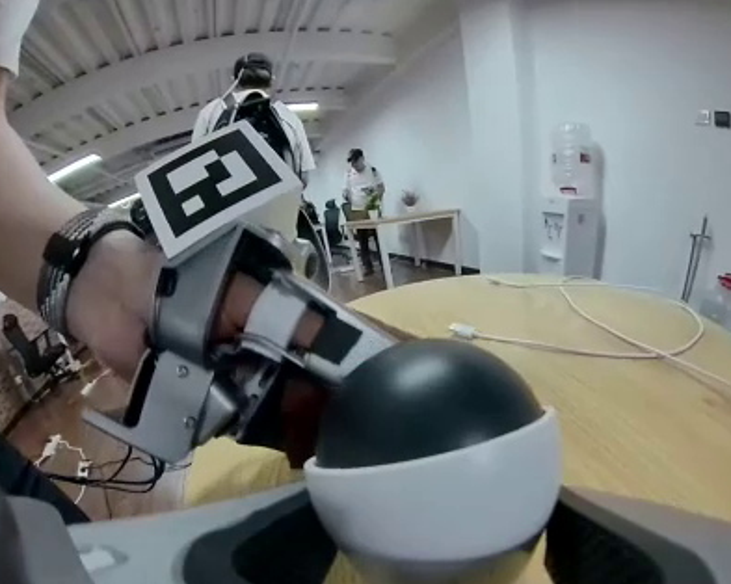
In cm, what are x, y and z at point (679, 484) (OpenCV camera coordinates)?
(16.7, 10.0, 6.7)

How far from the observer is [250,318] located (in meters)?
0.120

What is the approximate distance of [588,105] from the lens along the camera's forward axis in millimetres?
1294

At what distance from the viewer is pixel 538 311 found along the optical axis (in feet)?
1.002

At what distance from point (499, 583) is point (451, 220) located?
10.407 feet

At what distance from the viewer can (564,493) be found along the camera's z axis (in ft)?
0.158

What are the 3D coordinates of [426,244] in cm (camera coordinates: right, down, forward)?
(75.9, -61.8, 354.6)

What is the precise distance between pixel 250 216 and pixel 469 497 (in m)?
0.121

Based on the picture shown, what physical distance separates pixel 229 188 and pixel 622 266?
2.071m

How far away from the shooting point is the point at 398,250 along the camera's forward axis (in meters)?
4.313

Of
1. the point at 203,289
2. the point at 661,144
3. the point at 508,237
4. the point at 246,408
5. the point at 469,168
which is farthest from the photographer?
the point at 469,168

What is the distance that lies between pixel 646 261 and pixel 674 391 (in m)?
1.796

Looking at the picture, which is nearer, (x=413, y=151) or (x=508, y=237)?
(x=508, y=237)

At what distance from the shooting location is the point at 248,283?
12.3cm

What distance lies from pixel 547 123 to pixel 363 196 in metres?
2.093

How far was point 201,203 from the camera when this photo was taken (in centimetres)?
11.5

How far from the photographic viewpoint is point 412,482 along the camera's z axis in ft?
0.151

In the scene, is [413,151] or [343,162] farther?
[343,162]

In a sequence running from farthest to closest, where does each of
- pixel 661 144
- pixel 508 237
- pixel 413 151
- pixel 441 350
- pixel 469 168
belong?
1. pixel 413 151
2. pixel 469 168
3. pixel 508 237
4. pixel 661 144
5. pixel 441 350

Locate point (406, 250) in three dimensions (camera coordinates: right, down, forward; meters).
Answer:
(0.575, -0.615, 4.086)

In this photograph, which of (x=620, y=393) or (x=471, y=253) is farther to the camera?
(x=471, y=253)

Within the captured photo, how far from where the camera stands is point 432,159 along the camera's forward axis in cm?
289.1

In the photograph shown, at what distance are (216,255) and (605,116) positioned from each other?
2125mm
